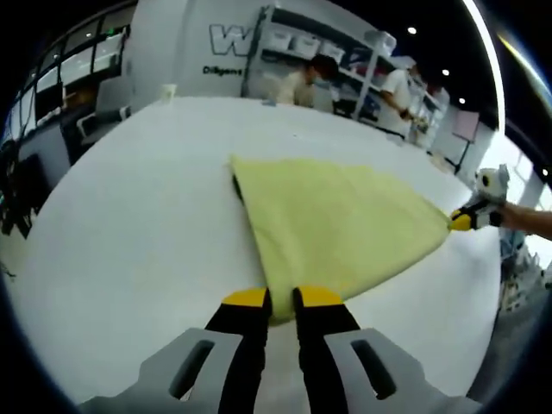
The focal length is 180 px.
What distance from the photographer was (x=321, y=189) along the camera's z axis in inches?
9.48

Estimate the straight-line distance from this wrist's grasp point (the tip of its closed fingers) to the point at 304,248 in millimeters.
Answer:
45

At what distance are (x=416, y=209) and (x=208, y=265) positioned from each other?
0.338 metres

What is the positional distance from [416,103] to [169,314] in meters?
1.848

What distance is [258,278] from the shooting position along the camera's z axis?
134 mm

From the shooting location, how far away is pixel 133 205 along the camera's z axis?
0.153 metres

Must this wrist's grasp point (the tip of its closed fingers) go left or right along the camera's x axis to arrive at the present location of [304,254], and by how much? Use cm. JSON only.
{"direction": "right", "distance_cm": 2.3}

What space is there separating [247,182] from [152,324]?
177 millimetres

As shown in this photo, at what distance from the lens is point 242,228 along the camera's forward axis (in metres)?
0.169

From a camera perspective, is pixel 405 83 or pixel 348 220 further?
pixel 405 83

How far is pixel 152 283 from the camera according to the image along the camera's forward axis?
0.105 meters

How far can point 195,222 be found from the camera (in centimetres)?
16.2

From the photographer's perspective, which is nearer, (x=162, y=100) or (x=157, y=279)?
(x=157, y=279)

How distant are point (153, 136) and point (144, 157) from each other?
0.099m

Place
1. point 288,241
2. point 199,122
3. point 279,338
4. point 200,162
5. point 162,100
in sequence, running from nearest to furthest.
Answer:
point 279,338, point 288,241, point 200,162, point 199,122, point 162,100

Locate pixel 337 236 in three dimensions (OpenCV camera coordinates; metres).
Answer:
(0.059, 0.030, 0.179)

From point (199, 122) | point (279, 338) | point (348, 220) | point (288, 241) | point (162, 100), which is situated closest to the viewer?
point (279, 338)

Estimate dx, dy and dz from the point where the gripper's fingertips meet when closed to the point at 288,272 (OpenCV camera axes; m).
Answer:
(0.009, 0.000, 0.012)

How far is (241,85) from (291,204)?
2.590 m

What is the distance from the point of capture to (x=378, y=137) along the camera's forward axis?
2.773 feet

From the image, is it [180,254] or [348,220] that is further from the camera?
[348,220]

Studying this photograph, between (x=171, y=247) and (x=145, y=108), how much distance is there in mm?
676

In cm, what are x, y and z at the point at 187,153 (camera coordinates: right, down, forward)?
(-14.7, -8.7, 25.9)

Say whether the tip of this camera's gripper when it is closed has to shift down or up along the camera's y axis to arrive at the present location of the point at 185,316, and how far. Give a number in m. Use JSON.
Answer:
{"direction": "down", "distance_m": 0.023}

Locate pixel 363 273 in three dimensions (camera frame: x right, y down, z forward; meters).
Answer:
(0.076, 0.061, 0.148)

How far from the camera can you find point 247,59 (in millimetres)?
1865

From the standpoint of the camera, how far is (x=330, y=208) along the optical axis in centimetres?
21.2
